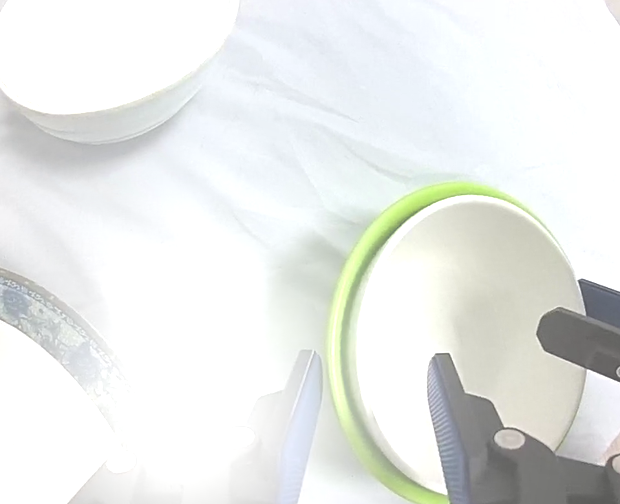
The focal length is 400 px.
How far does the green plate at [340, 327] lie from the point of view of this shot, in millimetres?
121
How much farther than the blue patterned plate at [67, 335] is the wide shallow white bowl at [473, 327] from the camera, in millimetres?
47
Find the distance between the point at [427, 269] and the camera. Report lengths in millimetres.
164
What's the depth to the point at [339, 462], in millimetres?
151
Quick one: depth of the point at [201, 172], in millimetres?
162
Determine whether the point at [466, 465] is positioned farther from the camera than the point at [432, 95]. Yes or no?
no
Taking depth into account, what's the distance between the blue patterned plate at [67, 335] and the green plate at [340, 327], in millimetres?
99
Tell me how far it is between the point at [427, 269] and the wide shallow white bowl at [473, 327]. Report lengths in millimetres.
38
